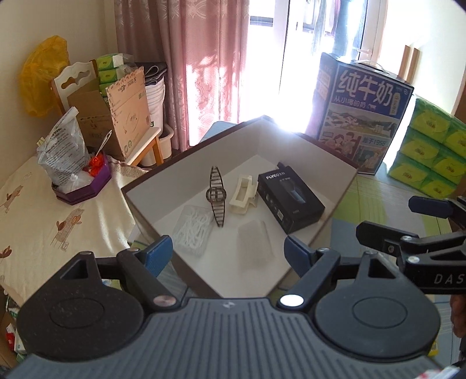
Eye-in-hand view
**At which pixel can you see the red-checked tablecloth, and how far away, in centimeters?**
No red-checked tablecloth in view, so I can't say.

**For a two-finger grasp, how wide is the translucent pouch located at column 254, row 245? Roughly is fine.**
6 centimeters

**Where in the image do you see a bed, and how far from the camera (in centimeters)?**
This photo doesn't show any bed.

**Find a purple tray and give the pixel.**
column 82, row 184

